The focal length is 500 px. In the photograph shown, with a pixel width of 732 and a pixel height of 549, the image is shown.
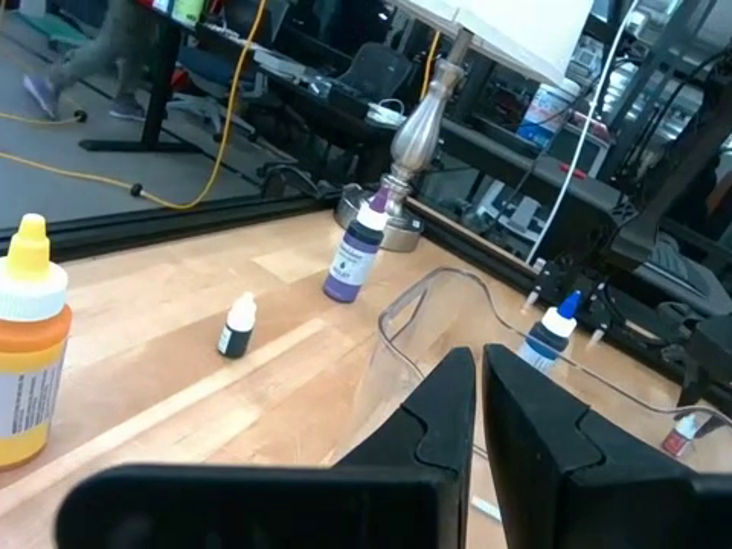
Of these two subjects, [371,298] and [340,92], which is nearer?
[371,298]

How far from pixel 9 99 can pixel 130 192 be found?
1091 mm

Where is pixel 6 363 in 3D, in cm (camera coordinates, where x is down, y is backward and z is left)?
(3.6, -21.2, 14.3)

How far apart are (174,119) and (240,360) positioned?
3709 mm

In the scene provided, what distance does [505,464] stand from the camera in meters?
0.068

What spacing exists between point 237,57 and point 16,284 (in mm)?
2465

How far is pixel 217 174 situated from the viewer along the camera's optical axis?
3.275 meters

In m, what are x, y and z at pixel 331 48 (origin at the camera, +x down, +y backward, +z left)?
(-1.558, -3.445, 0.226)

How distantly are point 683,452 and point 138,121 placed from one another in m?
3.819

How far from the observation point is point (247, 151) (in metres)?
3.510

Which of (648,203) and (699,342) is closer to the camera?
(699,342)

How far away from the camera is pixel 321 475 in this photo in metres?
0.034

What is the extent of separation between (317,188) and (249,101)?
3.000 m

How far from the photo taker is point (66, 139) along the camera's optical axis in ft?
9.474

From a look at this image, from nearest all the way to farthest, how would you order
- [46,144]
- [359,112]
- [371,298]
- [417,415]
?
[417,415] → [371,298] → [359,112] → [46,144]

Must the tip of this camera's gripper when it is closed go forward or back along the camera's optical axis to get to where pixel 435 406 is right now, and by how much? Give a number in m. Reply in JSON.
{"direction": "back", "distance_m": 0.035}

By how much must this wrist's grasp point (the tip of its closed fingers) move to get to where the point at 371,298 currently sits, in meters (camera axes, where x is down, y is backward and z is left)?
(0.005, -0.425, 0.015)

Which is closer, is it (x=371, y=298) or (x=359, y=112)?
(x=371, y=298)

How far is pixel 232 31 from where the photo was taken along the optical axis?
100.43 inches

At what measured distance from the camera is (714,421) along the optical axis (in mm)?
466

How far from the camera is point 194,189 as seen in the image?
2.971 metres

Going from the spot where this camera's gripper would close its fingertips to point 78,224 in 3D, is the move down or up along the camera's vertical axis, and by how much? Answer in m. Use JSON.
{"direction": "up", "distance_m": 0.058}

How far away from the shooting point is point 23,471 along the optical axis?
9.58 inches

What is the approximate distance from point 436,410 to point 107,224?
417 mm

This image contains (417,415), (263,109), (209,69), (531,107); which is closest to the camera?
(417,415)

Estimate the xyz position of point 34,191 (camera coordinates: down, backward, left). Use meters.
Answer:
(-0.359, -2.292, 1.426)

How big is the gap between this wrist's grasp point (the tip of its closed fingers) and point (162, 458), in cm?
22.6
